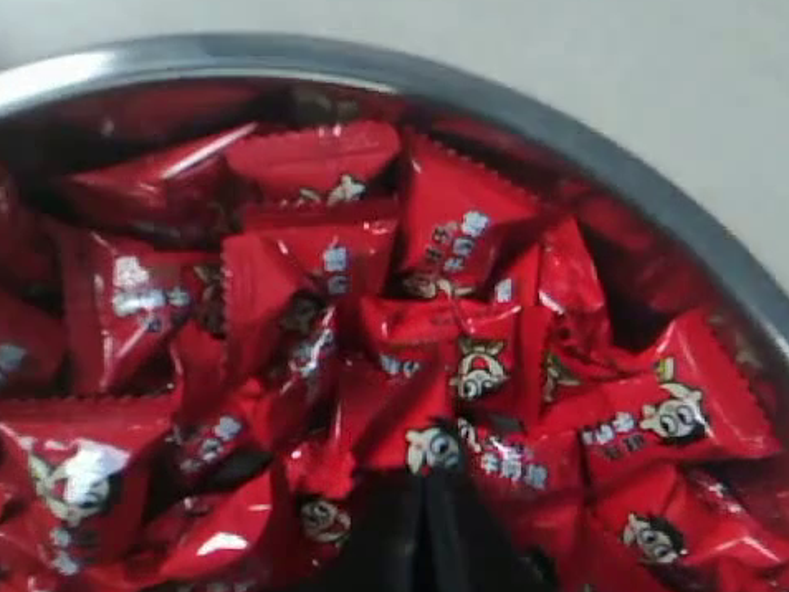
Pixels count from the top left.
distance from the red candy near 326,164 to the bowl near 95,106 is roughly 1.6 inches
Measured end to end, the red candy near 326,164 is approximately 1.1 inches.
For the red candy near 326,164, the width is 0.5 inches.
